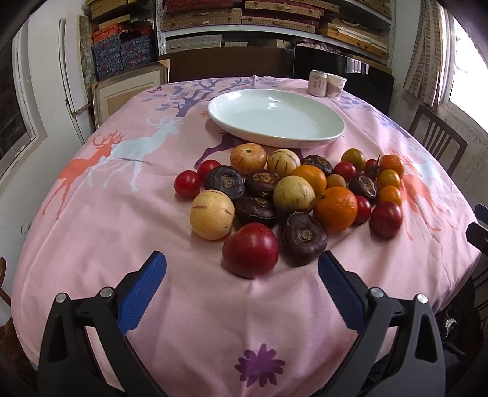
Does the pale tan round fruit located at 212,213 fit in 7 centimetres of space side to side? Answer yes or no. Answer: yes
Length of the straight line joining the white plate located at 270,117 and the dark purple wrinkled fruit located at 304,239? No need to be exact. Answer in a sentence. Answer: The direct distance between the white plate located at 270,117 and the dark purple wrinkled fruit located at 304,239 works out to 28 centimetres.
